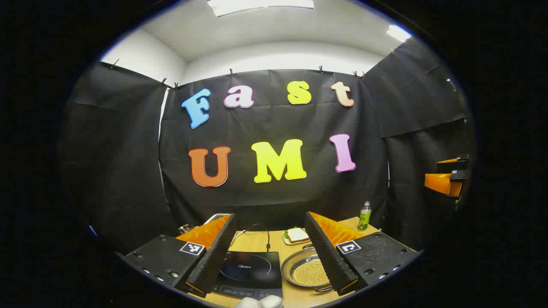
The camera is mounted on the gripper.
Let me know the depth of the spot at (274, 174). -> 87.4 centimetres
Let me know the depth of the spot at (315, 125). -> 91.6 centimetres
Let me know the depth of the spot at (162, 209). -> 67.6 centimetres
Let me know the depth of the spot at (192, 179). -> 82.7 centimetres
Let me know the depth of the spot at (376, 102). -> 81.2 centimetres
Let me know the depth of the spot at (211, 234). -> 9.1 centimetres
